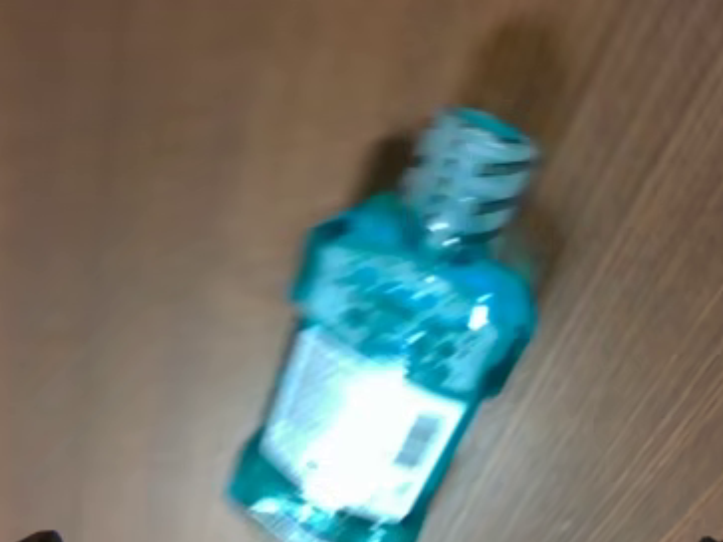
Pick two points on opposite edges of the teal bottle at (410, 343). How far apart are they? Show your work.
True span ≈ 7.0 cm
Opposite edges: (295, 279), (495, 391)
Span in pixels = sqrt((495 - 295)^2 + (391 - 279)^2) = 229 px
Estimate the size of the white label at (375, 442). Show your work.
True span ≈ 5.8 cm
Opposite edges: (277, 393), (431, 470)
Span in pixels = sqrt((431 - 277)^2 + (470 - 393)^2) = 172 px
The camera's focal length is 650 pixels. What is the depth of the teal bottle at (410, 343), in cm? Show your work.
Depth = focal length * true span / span in pixels = 650 * 7.0 / 229 = 19.9 cm
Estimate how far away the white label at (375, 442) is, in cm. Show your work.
Depth = focal length * true span / span in pixels = 650 * 5.8 / 172 = 21.9 cm
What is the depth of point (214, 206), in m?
0.238
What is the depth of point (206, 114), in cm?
22.5
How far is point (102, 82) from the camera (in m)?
0.232
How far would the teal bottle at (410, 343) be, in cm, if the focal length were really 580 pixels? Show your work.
Depth = focal length * true span / span in pixels = 580 * 7.0 / 229 = 17.7 cm
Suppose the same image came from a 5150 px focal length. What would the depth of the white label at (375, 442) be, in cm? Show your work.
Depth = focal length * true span / span in pixels = 5150 * 5.8 / 172 = 173.7 cm
